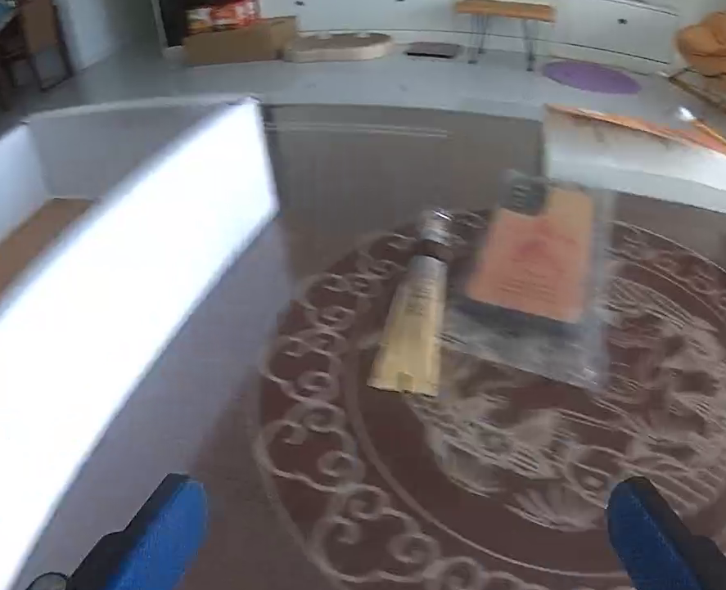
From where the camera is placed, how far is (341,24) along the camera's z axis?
2.755 metres

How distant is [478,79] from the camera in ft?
7.100

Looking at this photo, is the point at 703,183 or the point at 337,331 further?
the point at 703,183

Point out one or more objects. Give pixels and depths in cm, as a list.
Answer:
- flat white box (648,164): 39.2 cm
- beige tube (415,316): 29.0 cm

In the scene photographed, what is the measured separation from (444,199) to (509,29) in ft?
8.297

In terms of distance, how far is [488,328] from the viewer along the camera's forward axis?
0.292 metres

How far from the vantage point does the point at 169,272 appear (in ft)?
0.995

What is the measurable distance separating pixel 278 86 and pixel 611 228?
90.74 inches

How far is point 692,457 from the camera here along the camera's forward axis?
0.692 feet

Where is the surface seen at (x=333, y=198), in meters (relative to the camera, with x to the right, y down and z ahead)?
(-0.025, -0.080, 0.415)

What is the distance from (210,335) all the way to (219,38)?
9.789 ft

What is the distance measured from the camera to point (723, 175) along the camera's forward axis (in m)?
0.379

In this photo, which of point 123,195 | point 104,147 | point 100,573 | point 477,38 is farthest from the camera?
point 477,38

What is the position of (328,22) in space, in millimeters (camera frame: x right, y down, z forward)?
(-235, -1674, 2772)

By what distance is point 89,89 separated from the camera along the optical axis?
3079 millimetres

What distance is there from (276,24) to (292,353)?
2.911 m

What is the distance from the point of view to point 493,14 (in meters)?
2.231

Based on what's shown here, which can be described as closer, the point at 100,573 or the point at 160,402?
the point at 100,573
